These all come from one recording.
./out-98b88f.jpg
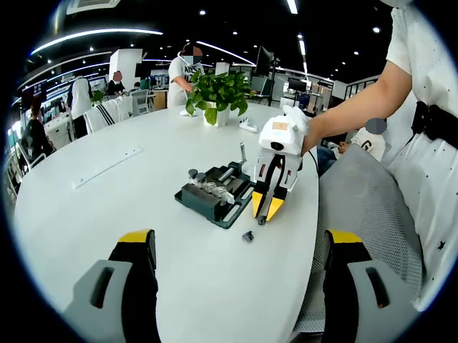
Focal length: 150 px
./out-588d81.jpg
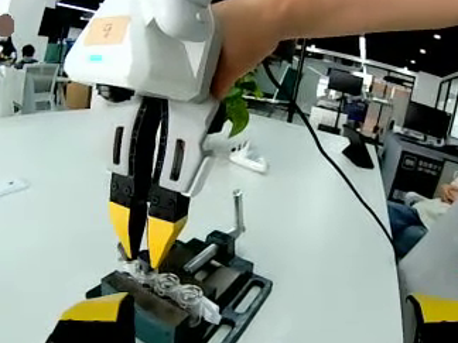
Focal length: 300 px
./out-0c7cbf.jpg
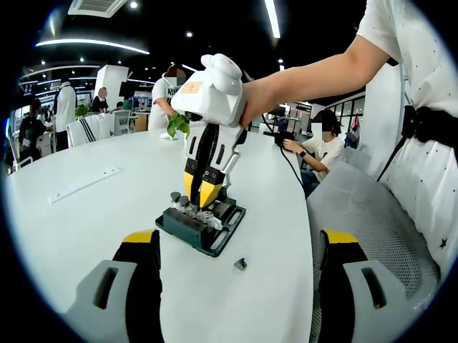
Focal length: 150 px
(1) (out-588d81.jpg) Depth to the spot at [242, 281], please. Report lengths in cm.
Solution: About 29.4 cm from the camera.
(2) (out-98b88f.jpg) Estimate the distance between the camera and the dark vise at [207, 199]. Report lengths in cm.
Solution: Roughly 25.1 cm.
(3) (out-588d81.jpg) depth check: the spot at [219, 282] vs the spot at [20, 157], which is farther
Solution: Looks like the spot at [20, 157].
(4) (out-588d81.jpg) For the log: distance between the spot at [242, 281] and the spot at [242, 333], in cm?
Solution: That's roughly 6.3 cm.
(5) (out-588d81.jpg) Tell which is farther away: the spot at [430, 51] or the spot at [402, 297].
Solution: It's the spot at [430, 51].
